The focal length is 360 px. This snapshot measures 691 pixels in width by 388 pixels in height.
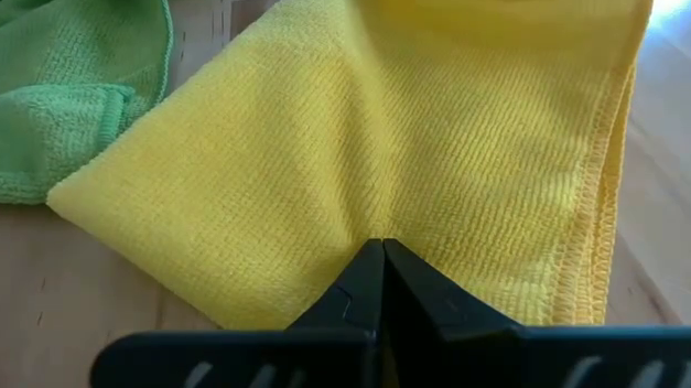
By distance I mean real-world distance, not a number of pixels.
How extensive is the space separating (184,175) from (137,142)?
0.018m

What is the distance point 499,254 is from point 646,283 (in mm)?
43

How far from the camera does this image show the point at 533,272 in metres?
0.101

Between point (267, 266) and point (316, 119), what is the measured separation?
51mm

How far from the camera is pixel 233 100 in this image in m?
0.119

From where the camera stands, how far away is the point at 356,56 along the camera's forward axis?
0.136 metres

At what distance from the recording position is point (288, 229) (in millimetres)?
106

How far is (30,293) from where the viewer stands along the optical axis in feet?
0.337

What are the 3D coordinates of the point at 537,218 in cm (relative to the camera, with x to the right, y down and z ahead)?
(5.9, 0.8, 10.8)

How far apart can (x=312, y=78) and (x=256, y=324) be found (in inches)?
3.23

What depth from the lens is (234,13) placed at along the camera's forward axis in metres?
0.180

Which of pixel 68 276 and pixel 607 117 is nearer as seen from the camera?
pixel 68 276

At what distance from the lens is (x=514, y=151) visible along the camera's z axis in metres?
0.122

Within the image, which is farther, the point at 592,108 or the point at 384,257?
the point at 592,108

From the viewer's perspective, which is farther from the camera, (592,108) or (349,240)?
(592,108)

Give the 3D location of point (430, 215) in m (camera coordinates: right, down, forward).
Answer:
(0.026, 0.007, 0.110)

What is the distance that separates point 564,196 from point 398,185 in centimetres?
5.3

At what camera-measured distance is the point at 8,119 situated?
12.3 centimetres

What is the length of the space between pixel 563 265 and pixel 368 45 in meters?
0.106

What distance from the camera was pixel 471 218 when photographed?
0.108m

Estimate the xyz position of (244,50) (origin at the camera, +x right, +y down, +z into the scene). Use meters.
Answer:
(-0.036, -0.052, 0.129)
